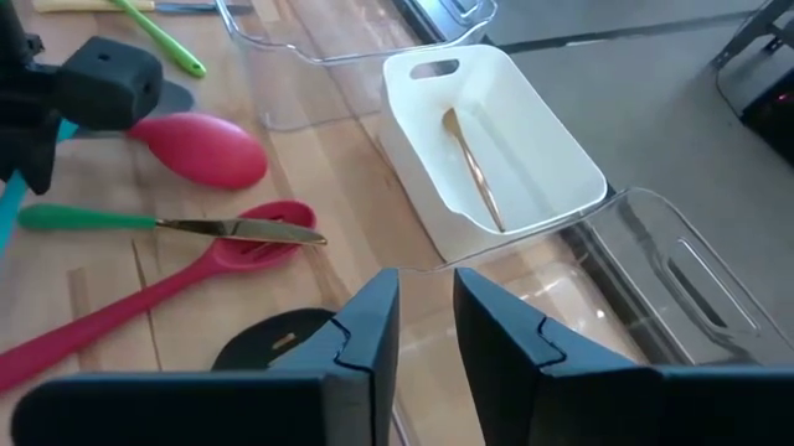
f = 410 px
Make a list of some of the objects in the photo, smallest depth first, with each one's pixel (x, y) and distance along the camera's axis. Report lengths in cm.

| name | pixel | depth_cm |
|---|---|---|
| pink spoon | [29, 359] | 24.9 |
| pink spoon | [204, 149] | 33.2 |
| clear plastic bin | [632, 276] | 36.2 |
| white plastic bin | [539, 176] | 39.7 |
| clear plastic bin | [343, 69] | 40.0 |
| bright green utensil | [175, 50] | 41.0 |
| gold spoon | [450, 123] | 43.6 |

